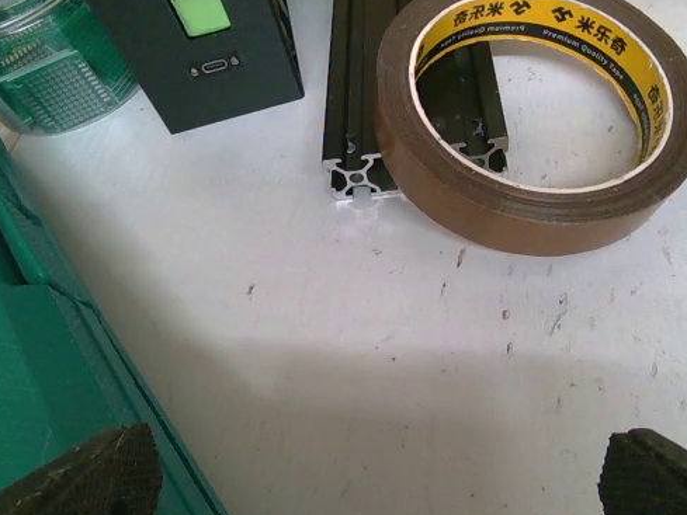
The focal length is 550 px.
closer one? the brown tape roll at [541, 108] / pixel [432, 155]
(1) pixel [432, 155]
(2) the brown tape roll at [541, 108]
(1)
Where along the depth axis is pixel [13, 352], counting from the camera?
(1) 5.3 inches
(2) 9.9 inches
(1)
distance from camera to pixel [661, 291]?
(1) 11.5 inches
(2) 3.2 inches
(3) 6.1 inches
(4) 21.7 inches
(3)
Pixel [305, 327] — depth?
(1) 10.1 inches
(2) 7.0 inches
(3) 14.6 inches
(2)
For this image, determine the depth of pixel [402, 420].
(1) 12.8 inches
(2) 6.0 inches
(2)
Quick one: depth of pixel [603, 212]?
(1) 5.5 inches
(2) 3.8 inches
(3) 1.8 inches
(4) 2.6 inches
(1)
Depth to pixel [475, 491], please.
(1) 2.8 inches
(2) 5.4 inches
(2)
